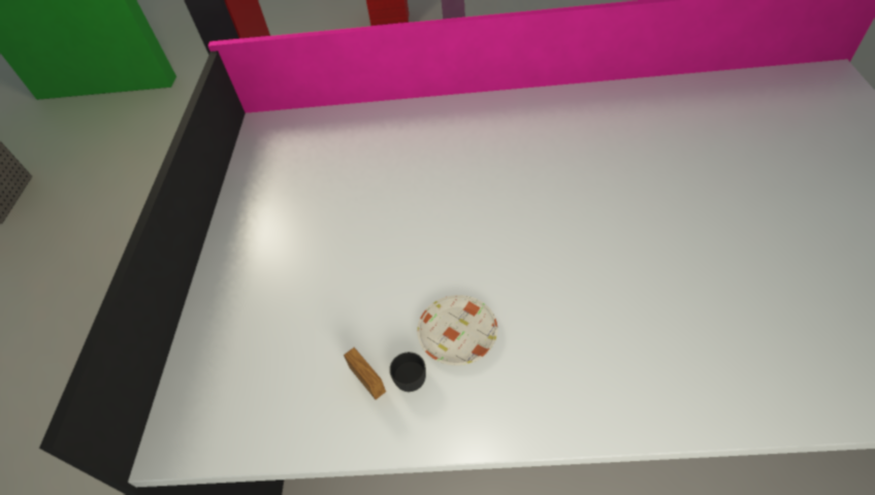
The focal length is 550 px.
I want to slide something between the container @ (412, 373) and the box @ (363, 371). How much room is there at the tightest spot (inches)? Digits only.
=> 0.7
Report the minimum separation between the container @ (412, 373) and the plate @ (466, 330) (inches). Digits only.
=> 0.7
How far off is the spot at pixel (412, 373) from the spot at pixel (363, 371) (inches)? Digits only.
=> 3.7
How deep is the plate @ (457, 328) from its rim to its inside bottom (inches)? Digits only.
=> 0.4
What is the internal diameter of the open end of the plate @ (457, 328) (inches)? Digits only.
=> 5.8
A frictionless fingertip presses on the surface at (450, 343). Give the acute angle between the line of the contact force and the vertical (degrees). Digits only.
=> 0
